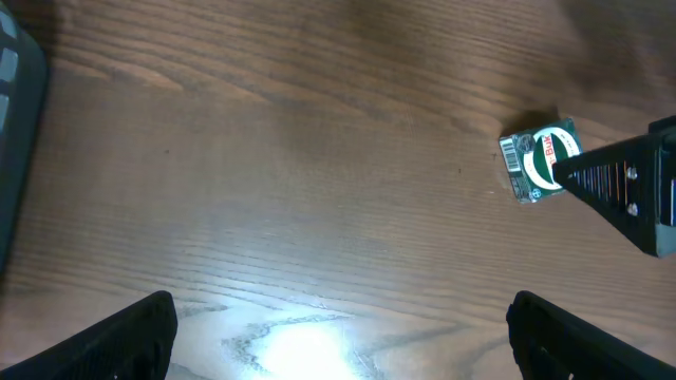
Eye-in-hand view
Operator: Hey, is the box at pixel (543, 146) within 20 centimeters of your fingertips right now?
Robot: no
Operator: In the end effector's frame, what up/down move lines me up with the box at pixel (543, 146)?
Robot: down 2.6 centimeters
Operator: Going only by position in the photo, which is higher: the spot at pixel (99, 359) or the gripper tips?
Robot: the gripper tips
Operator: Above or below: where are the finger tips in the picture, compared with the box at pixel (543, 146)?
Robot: below
